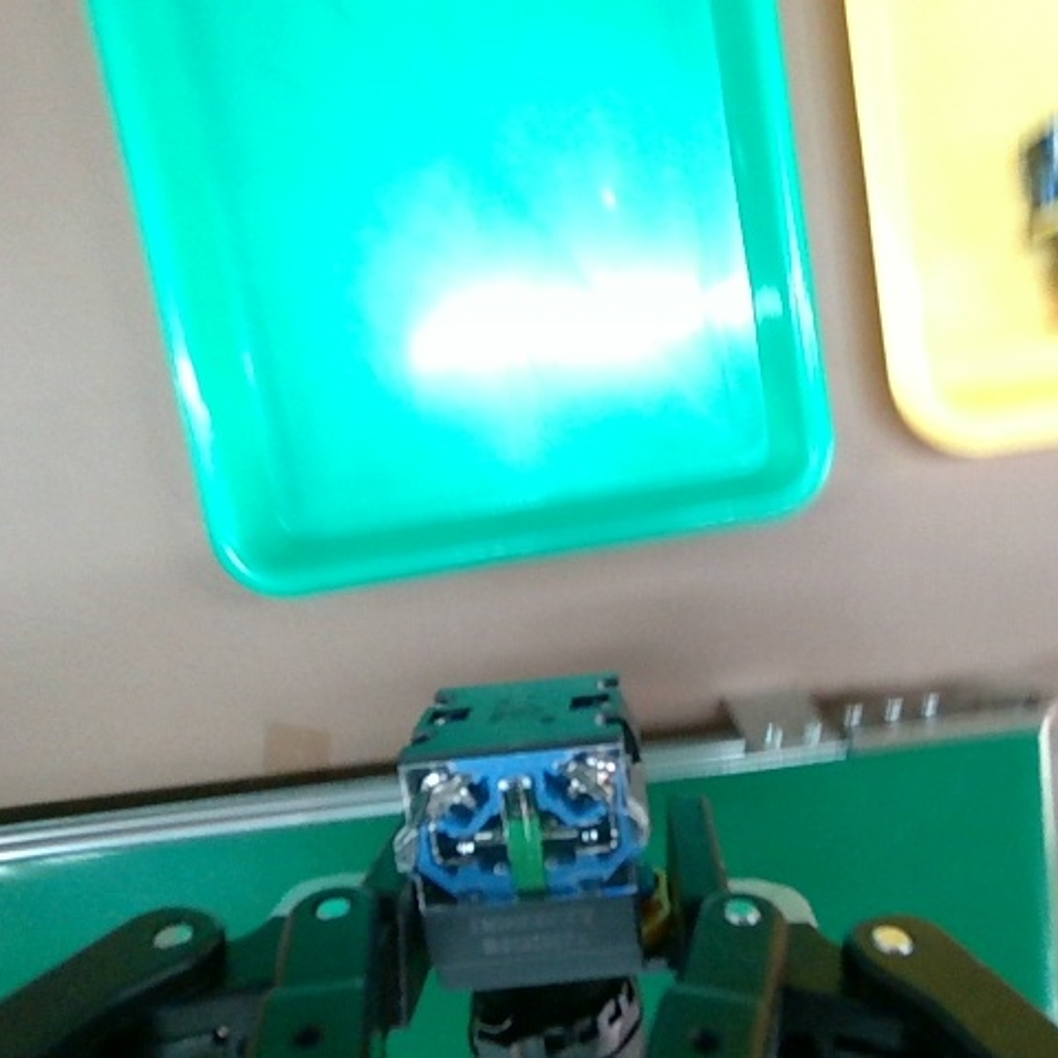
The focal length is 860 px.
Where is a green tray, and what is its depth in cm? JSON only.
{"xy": [479, 265], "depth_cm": 34.9}
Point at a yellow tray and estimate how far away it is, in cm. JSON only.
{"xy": [959, 78], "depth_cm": 34.0}
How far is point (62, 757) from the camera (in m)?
0.377
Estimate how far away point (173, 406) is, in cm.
35.5
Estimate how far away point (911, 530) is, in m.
0.367
